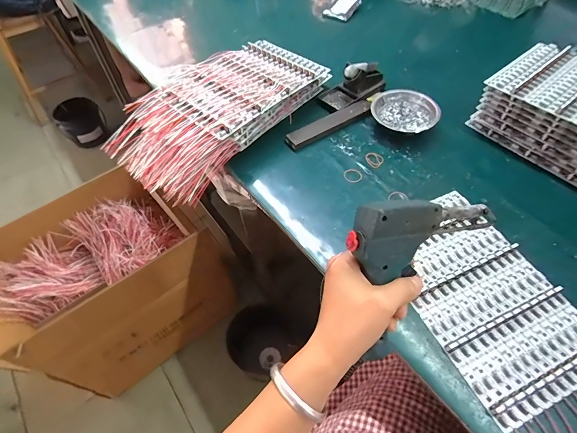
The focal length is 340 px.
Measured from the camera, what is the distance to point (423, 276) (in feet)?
1.60

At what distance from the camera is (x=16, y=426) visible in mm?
1048

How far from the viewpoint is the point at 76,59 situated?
1.68m

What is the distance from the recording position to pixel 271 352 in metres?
1.05

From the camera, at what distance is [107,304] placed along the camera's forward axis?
0.82m

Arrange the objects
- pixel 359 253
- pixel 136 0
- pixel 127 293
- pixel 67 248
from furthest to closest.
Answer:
pixel 136 0
pixel 67 248
pixel 127 293
pixel 359 253

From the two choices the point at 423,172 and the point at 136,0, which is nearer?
the point at 423,172

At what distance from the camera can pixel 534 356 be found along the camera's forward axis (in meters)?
0.42

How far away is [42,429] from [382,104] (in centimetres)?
128.1

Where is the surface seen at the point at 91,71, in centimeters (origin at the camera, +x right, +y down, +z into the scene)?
(-102.5, -75.6, 172.7)

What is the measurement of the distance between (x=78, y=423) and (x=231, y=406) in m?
0.45

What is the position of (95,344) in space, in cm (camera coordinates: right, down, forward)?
(-48.4, 32.1, 83.2)

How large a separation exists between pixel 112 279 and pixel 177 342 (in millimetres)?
262

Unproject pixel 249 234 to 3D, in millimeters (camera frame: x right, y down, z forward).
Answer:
(-113, 50, 953)

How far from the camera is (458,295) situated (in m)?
0.47

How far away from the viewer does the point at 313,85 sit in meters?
0.74

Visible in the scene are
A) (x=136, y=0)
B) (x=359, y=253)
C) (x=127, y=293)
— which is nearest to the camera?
(x=359, y=253)

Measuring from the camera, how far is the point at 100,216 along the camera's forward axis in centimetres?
92.8

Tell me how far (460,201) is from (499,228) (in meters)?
0.07

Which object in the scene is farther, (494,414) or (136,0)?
(136,0)

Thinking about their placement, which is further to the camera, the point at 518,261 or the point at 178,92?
the point at 178,92

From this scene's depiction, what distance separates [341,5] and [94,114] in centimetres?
129.2

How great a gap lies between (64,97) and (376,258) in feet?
6.88
